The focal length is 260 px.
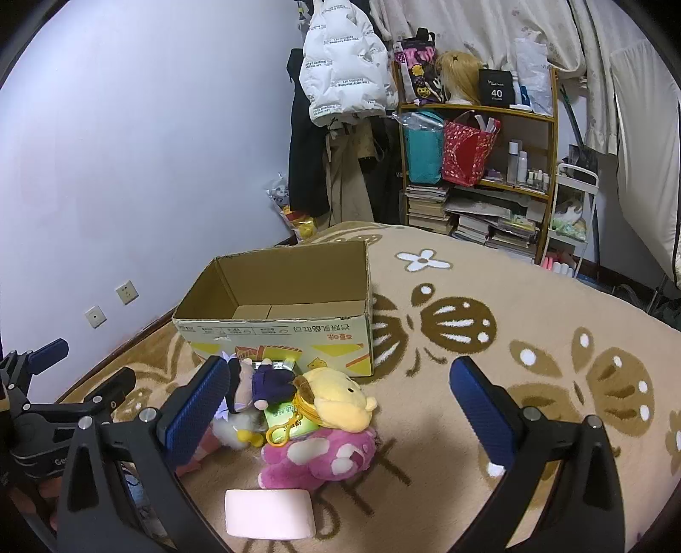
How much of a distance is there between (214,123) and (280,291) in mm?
1027

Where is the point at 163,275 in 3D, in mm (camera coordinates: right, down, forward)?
(-817, -32, 1019)

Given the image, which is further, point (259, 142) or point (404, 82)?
point (259, 142)

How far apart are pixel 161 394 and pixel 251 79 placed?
1.359m

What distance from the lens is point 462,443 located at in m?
0.219

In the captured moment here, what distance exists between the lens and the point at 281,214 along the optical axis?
1286 millimetres

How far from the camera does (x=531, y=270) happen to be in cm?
42.9

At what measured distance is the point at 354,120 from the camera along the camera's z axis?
984 millimetres

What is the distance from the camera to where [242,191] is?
1.183 metres

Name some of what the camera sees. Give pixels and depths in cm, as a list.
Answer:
- fuzzy pink plush (319, 460): 19.6 cm
- yellow plush (341, 398): 22.7 cm
- green packet (285, 419): 24.8 cm
- dark-clothed doll (270, 383): 25.4 cm
- cardboard box (290, 336): 26.9 cm

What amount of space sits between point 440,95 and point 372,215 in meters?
0.674

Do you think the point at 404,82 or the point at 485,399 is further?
the point at 404,82

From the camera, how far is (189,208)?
1017 mm

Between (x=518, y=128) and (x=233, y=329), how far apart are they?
4.188 ft

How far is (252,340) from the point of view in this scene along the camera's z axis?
0.282 metres

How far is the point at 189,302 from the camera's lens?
1.045 ft

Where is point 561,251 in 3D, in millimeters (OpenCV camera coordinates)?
(1040, -148, 900)

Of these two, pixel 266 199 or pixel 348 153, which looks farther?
pixel 266 199
